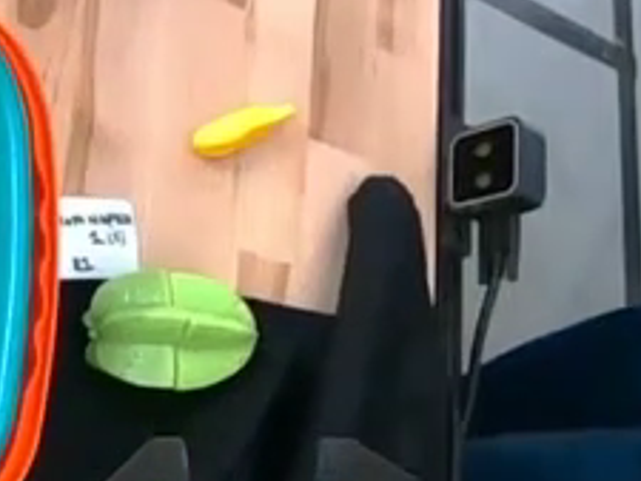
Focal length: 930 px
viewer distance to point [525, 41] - 2252 millimetres
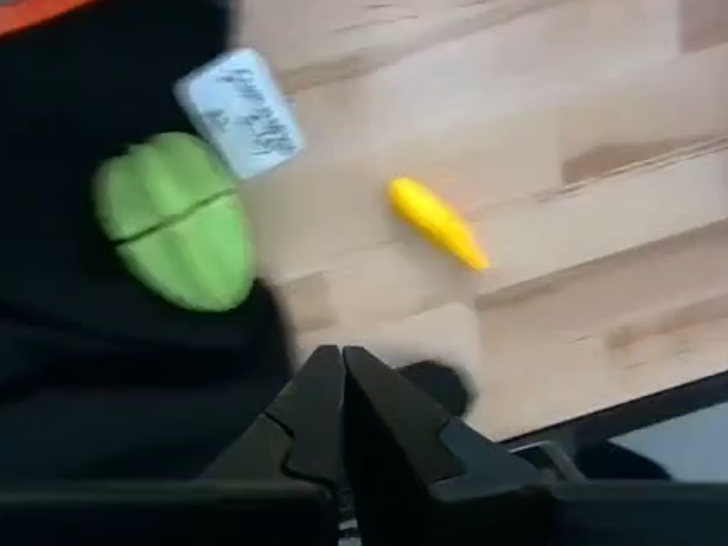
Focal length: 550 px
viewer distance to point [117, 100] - 222 millimetres
